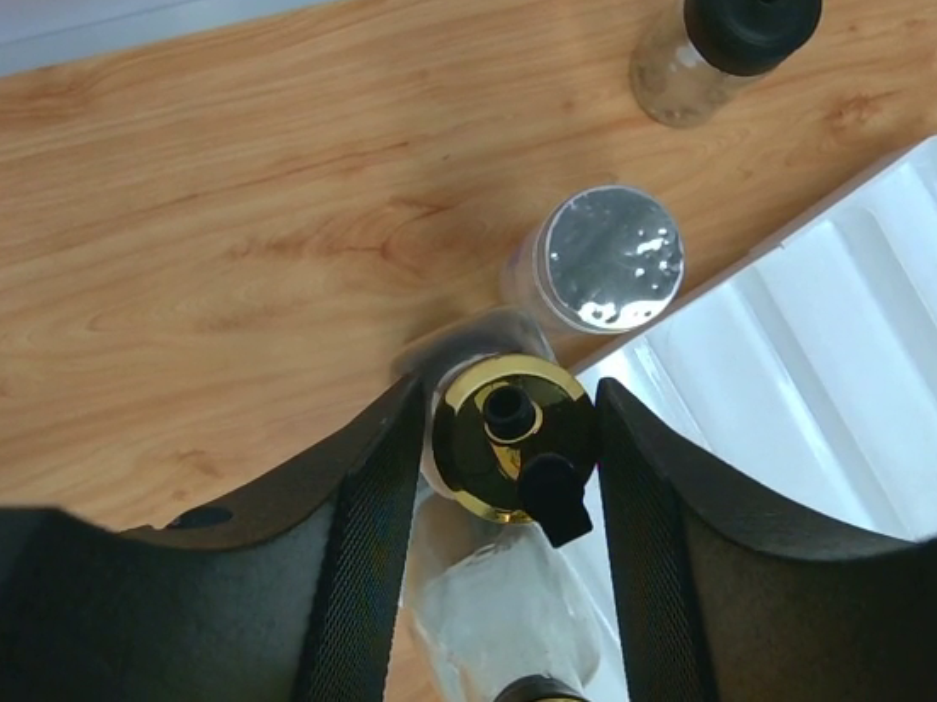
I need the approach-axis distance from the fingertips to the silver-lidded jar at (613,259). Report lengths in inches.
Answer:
3.9 in
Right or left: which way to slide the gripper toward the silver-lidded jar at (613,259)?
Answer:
Right
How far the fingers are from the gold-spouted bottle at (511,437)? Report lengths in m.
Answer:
0.018 m
